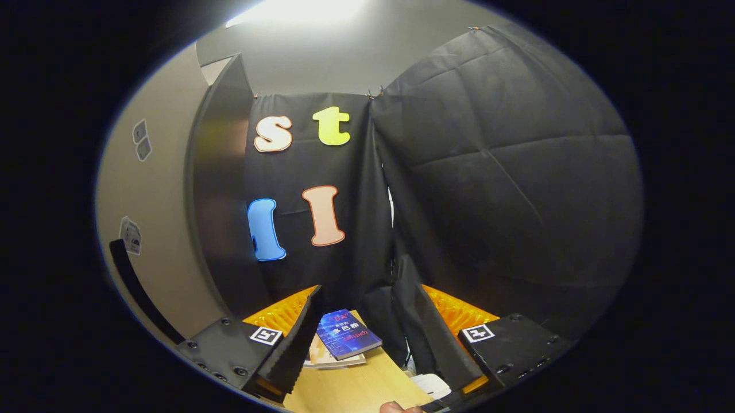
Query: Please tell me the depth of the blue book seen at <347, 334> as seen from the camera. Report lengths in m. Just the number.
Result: 0.494
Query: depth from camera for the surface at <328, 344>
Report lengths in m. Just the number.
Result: 0.439
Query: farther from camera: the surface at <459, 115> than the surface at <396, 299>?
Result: no
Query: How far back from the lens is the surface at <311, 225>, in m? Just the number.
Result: 0.846
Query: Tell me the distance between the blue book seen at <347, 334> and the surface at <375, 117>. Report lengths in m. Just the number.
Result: 1.134
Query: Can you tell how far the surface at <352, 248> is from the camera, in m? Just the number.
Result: 0.948
